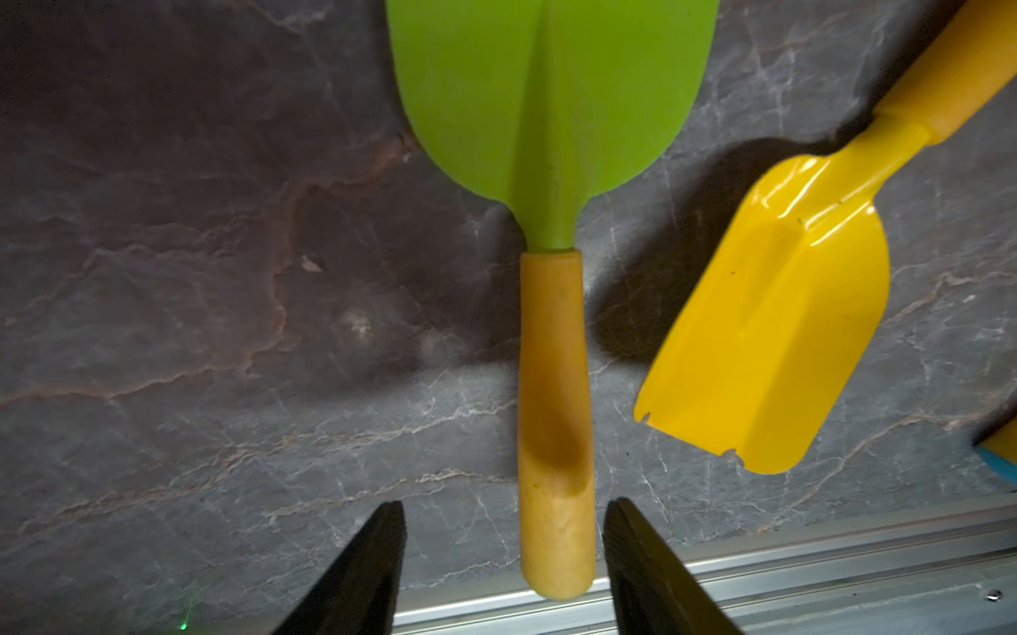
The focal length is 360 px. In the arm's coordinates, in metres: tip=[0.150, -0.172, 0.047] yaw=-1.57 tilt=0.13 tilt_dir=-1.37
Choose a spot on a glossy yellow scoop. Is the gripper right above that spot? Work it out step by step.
Glossy yellow scoop: pixel (778, 320)
Spot straight below the gripper: (490, 415)
Offset right in the image ≈ 0.096 m
Offset up in the image ≈ 0.033 m
Image right, in the arm's axes = (cos(yaw), sin(yaw)) = (cos(-1.57), sin(-1.57)) = (0.001, -1.000)
Image up, in the arm's axes = (-sin(yaw), cos(yaw)) = (1.000, 0.001)
Move = offset right * image right + offset up * image up = 0.096 * (0.001, -1.000) + 0.033 * (1.000, 0.001) = (0.033, -0.096) m
Goal = tip + move = (0.150, -0.172) + (0.033, -0.096) = (0.183, -0.268) m
Length of the move = sqrt(0.033^2 + (-0.096)^2) = 0.102 m
Lined up (within 0.02 m)? 0.102 >= 0.02, so no
